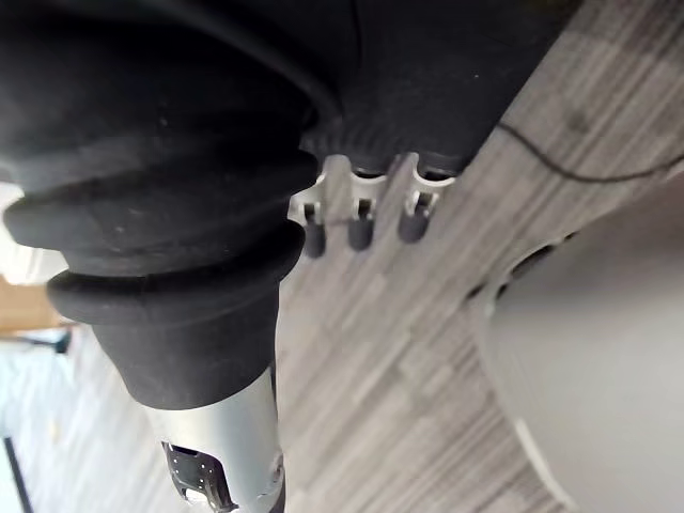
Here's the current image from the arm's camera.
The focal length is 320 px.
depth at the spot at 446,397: 63 cm.
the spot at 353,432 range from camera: 74 cm.
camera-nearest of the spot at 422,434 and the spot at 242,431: The spot at 242,431.
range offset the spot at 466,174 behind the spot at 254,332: 51 cm.
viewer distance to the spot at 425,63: 6 cm.
